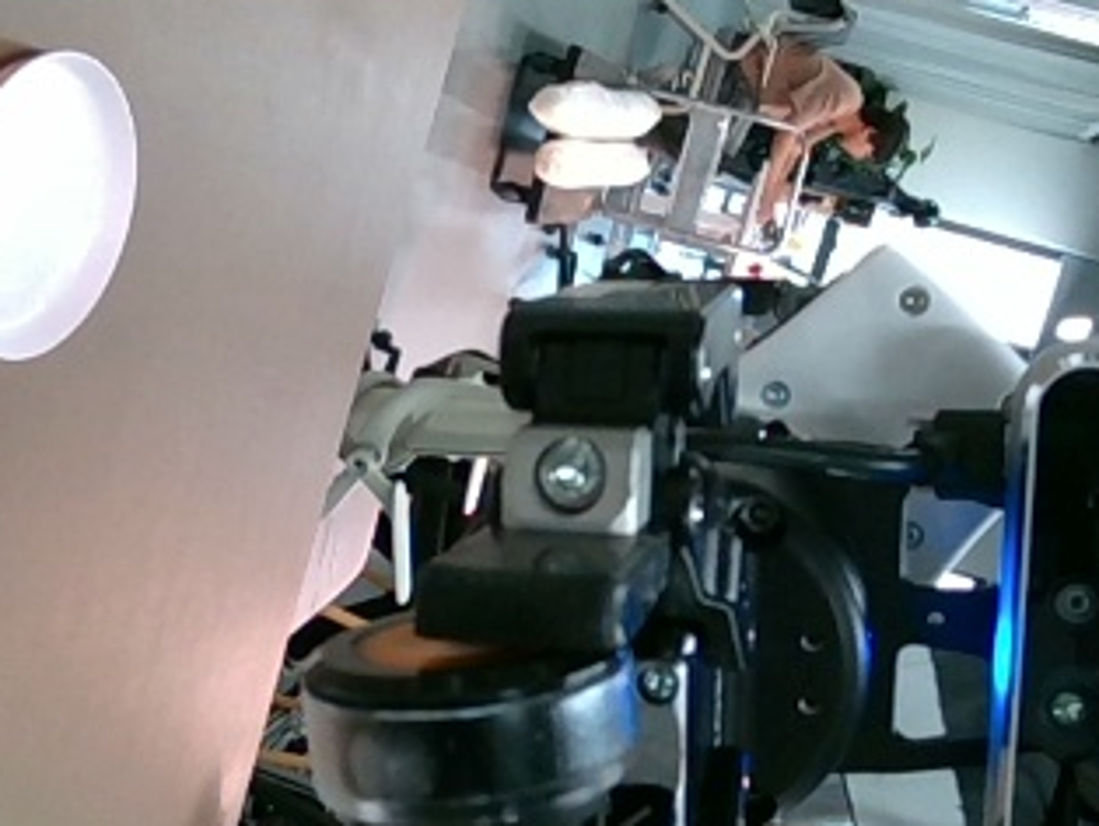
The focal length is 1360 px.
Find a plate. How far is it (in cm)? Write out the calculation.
Position in the image: (33, 187)
Edge pixels: (31, 57), (31, 355)
Span in pixels = 355 - 57 = 298 px
Physical span: about 19.0 cm
Depth = focal length * physical span / span in pixels = 1360 * 19.0 / 298 = 86.7 cm
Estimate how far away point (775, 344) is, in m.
0.352
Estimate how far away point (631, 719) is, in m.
0.193
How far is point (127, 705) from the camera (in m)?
1.204
